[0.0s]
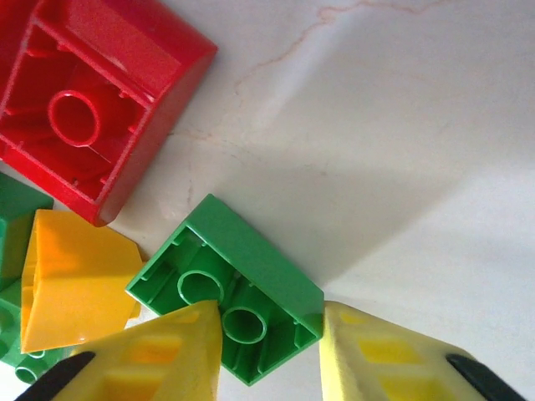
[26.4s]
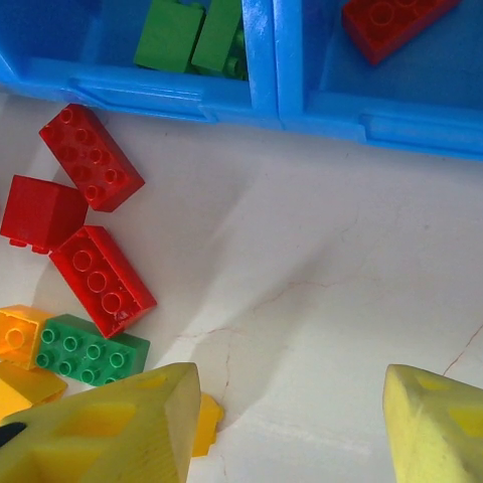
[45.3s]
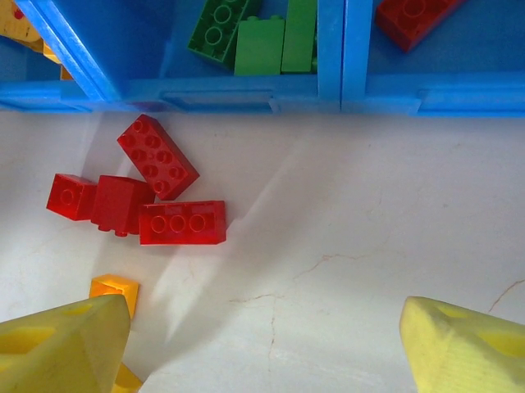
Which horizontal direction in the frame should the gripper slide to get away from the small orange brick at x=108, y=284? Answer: right
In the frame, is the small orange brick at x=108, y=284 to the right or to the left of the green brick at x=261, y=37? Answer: left
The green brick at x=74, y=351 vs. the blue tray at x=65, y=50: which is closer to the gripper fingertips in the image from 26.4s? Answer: green brick
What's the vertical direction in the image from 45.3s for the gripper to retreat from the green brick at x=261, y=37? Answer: down
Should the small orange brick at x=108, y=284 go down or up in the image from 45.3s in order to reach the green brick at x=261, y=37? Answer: up
